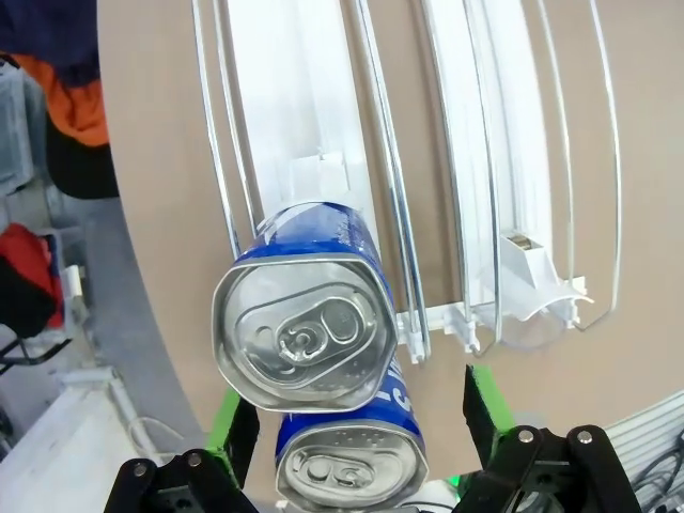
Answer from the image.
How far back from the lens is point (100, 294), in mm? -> About 1194 mm from the camera.
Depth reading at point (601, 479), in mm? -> It's roughly 71 mm from the lens.
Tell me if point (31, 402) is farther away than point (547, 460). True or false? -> True.
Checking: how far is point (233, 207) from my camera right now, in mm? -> About 229 mm.
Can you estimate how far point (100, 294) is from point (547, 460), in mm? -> The distance is about 1458 mm.
